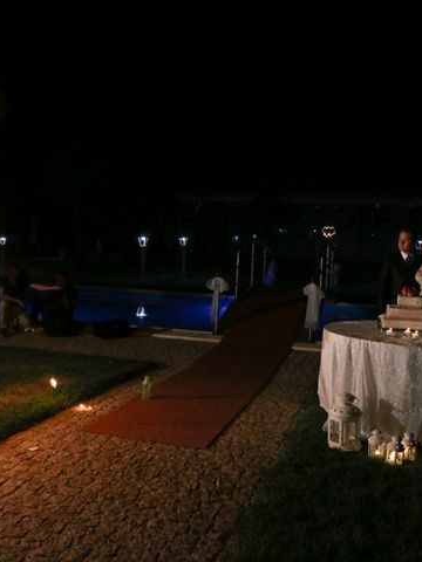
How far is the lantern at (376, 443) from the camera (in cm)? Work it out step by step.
Endpoints: (376, 429), (376, 458)
Actual size ≈ 29.4 cm
Size in the image = 458 - 429 = 29 px
Focal length ≈ 630 px
Distance from the camera = focal length × actual size / size in the image = 630 × 29.4 / 29 = 638.7 cm
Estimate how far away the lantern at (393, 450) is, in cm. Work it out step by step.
Endpoints: (394, 435), (393, 464)
Actual size ≈ 29.3 cm
Size in the image = √((394 - 393)² + (464 - 435)²) = 29 px
Distance from the camera = focal length × actual size / size in the image = 630 × 29.3 / 29 = 636.5 cm
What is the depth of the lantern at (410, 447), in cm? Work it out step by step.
Endpoints: (407, 432), (410, 461)
Actual size ≈ 29.3 cm
Size in the image = √((410 - 407)² + (461 - 432)²) = 29 px
Distance from the camera = focal length × actual size / size in the image = 630 × 29.3 / 29 = 636.5 cm
